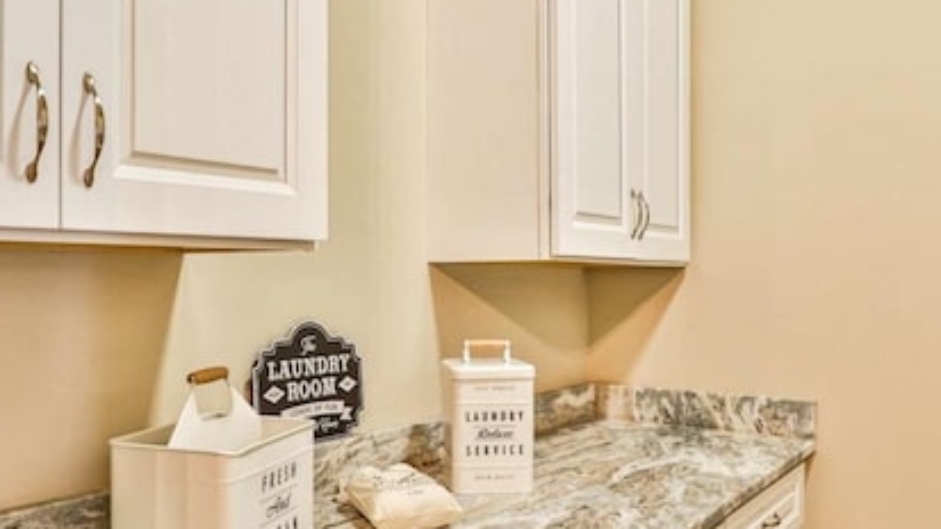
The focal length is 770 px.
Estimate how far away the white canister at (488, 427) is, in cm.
156.6
